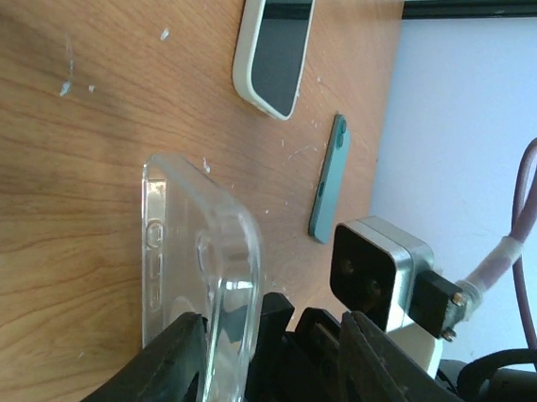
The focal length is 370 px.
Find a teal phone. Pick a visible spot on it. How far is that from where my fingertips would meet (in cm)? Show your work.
Where the fingertips would meet: pixel (272, 334), depth: about 9.5 cm
Teal phone: pixel (338, 146), depth: about 42.3 cm
Forward = object depth - fingertip depth = 42.3 - 9.5 = 32.8 cm
Right of the fingertips: about 8.0 cm
Down from the fingertips: about -9.5 cm
Distance = sqrt(forward^2 + right^2 + down^2) = sqrt(32.8^2 + 8.0^2 + (-9.5)^2) = 35.1 cm
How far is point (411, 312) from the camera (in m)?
0.156
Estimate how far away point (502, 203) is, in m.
0.733
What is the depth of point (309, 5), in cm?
26.0
